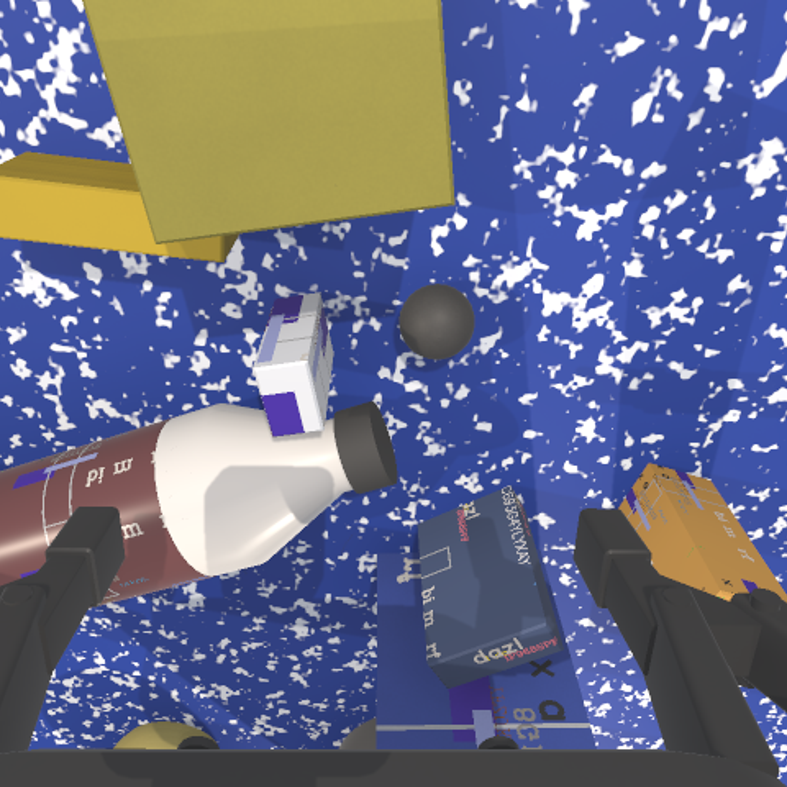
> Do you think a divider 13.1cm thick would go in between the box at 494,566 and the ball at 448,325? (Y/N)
N
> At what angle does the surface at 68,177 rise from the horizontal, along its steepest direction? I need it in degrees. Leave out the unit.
88
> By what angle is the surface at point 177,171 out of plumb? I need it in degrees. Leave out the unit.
90
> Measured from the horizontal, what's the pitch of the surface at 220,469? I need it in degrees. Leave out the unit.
51
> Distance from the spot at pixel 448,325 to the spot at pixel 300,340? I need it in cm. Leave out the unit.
4.8
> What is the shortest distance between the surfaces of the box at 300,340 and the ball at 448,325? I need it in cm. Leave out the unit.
2.6
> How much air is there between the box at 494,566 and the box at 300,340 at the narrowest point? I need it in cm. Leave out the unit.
8.9
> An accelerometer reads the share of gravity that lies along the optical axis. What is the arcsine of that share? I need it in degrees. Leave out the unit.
59
